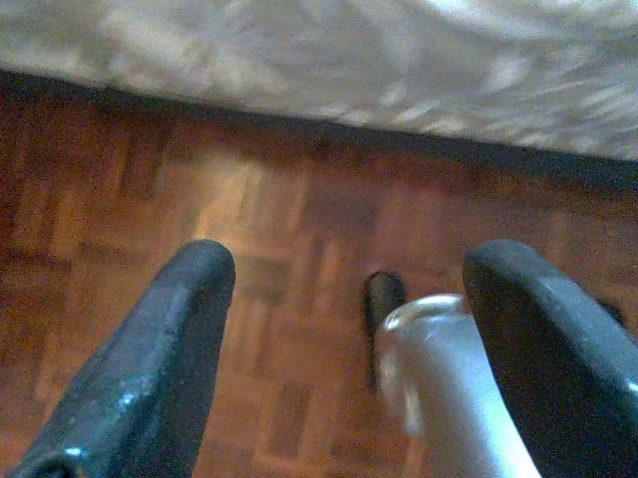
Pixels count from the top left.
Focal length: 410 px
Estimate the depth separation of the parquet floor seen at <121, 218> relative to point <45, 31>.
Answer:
289 millimetres.
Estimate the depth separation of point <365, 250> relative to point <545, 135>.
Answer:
232 millimetres.
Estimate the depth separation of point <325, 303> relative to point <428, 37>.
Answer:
366 millimetres.
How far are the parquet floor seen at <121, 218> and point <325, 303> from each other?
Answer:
401 millimetres.
